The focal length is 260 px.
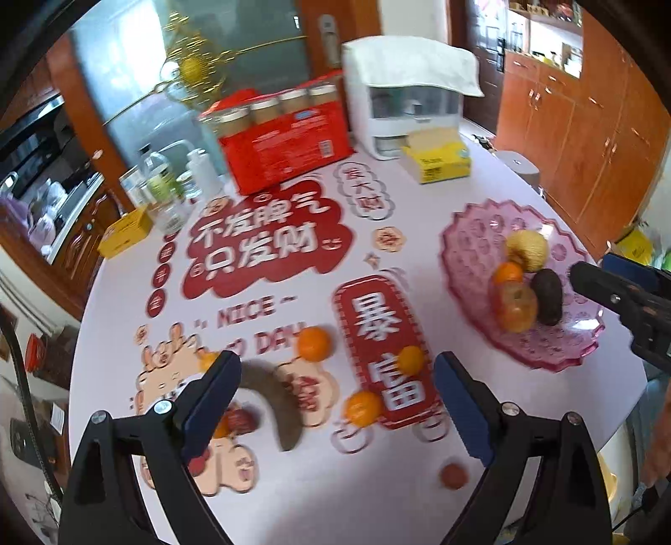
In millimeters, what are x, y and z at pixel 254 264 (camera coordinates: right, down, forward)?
(-134, -33, 420)

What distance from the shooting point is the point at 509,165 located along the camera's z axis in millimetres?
1047

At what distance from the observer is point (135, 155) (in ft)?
1.683

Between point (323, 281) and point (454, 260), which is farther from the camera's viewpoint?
point (323, 281)

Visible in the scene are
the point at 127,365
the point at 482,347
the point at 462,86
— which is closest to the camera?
the point at 482,347

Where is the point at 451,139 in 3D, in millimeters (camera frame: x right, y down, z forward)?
(253, -313, 451)

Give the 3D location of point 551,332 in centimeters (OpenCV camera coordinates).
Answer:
(29.7, 6.5, 25.5)

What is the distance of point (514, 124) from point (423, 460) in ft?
7.511

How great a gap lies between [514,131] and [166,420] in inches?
93.57

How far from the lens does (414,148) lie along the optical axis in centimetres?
46.3

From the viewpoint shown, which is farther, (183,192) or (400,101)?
(183,192)

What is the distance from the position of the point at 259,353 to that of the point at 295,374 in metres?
0.060

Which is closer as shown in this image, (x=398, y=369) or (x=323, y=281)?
(x=398, y=369)

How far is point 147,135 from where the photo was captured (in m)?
0.488

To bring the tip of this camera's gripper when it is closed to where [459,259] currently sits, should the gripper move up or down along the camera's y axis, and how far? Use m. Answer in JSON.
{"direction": "up", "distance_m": 0.068}

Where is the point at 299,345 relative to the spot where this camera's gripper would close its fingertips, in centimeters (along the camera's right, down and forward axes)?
(-4.0, 3.7, 16.3)

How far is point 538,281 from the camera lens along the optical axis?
0.275 m

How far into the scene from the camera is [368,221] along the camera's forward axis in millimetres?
441

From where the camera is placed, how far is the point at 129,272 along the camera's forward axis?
473mm

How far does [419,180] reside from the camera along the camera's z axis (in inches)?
18.79

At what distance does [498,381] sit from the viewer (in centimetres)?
25.9

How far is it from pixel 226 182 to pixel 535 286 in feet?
2.324

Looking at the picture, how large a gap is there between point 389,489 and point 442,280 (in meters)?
0.287

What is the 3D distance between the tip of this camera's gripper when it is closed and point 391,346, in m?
0.199

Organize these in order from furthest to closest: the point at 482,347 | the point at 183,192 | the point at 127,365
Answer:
the point at 183,192
the point at 127,365
the point at 482,347

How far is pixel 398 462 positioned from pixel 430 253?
302 millimetres

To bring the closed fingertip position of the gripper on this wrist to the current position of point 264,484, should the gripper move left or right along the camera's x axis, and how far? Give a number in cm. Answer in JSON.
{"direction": "left", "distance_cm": 8.1}
